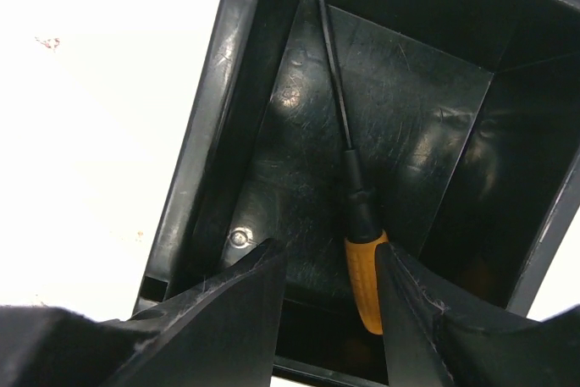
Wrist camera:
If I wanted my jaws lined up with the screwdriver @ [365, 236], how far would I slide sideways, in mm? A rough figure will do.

16 mm right.

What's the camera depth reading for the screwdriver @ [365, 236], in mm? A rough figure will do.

163 mm.

